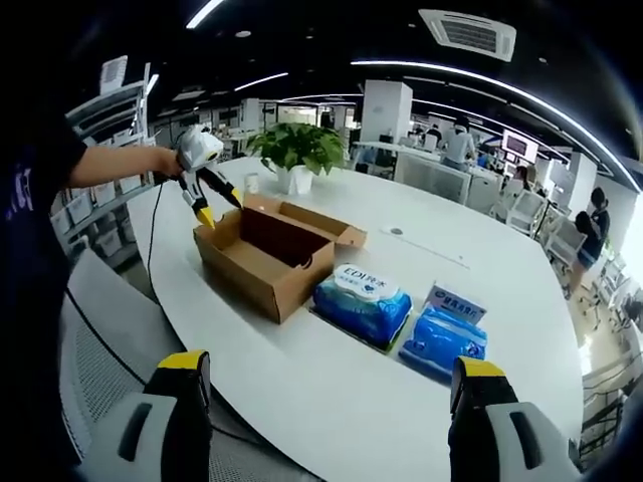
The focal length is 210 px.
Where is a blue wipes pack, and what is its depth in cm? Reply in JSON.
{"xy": [360, 301], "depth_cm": 30.8}
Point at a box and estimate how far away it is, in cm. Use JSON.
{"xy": [271, 248], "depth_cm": 49.6}
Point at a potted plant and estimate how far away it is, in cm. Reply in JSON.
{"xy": [302, 150], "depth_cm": 70.3}
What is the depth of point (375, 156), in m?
4.256
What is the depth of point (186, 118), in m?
4.170
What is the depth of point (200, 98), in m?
4.017
